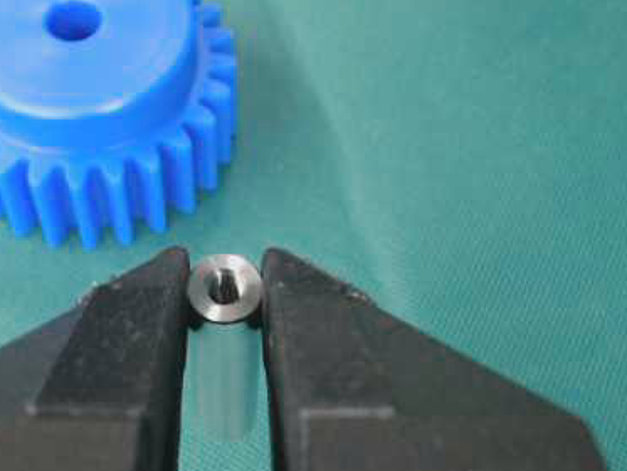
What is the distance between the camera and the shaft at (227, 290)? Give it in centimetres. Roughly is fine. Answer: 14 cm
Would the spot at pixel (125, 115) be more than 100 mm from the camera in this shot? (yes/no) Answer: yes
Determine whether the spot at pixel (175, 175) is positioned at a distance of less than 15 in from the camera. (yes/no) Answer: yes
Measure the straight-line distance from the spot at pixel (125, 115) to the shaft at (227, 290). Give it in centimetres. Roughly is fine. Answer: 12 cm
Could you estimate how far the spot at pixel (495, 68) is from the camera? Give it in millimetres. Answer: 321 mm
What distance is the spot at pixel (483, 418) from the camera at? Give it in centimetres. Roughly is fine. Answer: 10 cm
